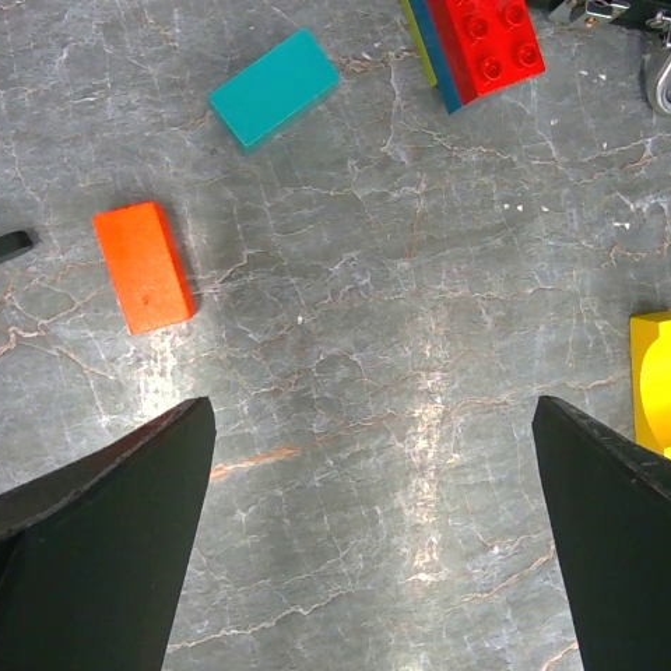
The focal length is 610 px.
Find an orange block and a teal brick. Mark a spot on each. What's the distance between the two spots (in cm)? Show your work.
Orange block: at (134, 234), depth ≈ 24.4 cm
Teal brick: at (283, 84), depth ≈ 24.8 cm
Difference in the image plane ≈ 8.6 cm
Depth difference = 24.8 - 24.4 = 0.4 cm
Straight-line distance = √(difference in the image plane² + depth difference²) = √(8.6² + 0.4²) = 8.6 cm
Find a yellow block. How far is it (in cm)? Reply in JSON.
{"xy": [666, 332], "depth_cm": 30.4}
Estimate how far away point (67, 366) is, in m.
0.270
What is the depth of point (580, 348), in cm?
32.0
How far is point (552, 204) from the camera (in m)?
0.305
